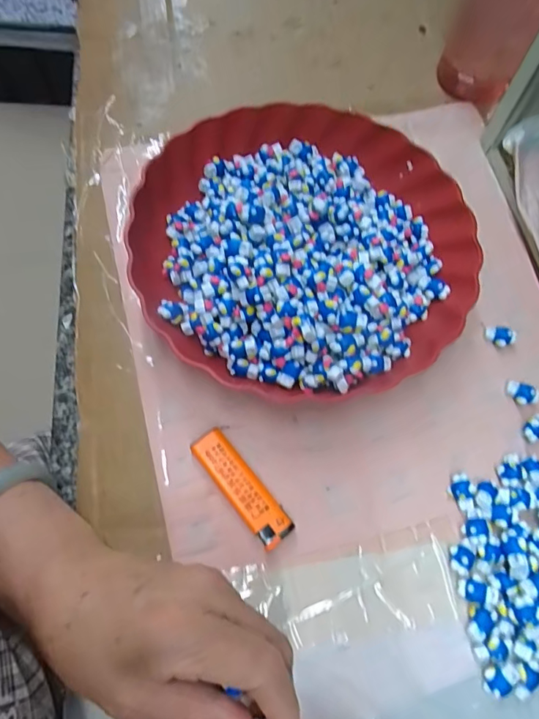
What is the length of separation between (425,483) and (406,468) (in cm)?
1.5

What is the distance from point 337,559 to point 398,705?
8.1cm

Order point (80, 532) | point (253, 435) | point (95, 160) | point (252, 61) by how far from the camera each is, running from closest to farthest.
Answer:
1. point (80, 532)
2. point (253, 435)
3. point (95, 160)
4. point (252, 61)

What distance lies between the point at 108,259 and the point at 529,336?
33.2 centimetres

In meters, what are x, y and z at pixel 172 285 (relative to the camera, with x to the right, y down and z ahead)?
(-0.072, -0.055, 0.348)

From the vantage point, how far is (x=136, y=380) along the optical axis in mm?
322

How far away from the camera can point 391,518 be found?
30.1 cm

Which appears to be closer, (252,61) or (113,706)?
(113,706)

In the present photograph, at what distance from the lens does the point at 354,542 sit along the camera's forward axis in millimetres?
292

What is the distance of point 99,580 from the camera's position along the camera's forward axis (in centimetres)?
21.9

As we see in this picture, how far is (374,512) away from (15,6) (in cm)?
209.8

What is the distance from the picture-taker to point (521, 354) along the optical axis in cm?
35.5

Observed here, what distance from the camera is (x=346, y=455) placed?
31.8 centimetres

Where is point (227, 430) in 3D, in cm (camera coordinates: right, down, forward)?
(-2.9, 4.9, 31.8)

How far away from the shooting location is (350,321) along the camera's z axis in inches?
12.02

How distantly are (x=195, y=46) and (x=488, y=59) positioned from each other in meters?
0.290

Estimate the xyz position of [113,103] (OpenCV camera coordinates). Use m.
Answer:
(-0.145, -0.238, 0.434)

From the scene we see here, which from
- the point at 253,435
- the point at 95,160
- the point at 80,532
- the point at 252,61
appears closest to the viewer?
the point at 80,532

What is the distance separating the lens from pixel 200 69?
473 millimetres

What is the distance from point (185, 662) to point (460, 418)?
238 millimetres

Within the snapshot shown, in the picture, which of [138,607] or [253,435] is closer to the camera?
[138,607]

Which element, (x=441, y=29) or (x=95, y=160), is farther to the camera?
(x=441, y=29)

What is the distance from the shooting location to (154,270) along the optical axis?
1.097ft
